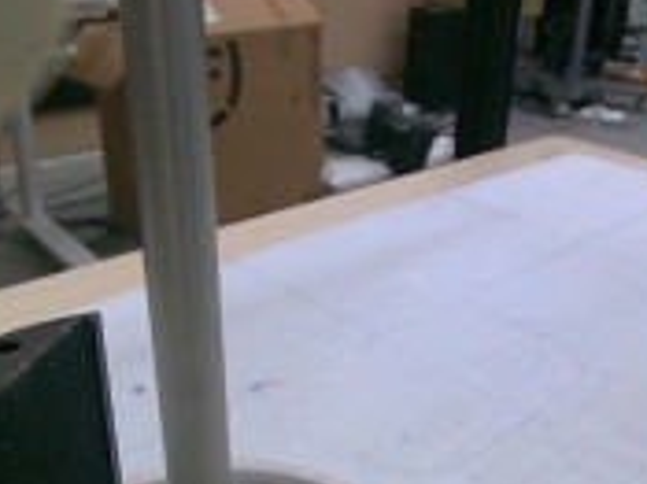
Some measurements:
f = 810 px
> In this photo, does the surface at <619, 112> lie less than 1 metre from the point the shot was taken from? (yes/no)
No
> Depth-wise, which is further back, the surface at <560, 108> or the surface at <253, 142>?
The surface at <560, 108>, it's more distant.
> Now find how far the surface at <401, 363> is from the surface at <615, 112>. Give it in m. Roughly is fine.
I get 3.6 metres.
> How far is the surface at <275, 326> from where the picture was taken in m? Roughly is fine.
Roughly 0.4 metres from the viewpoint.
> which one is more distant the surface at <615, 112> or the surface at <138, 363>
The surface at <615, 112>.
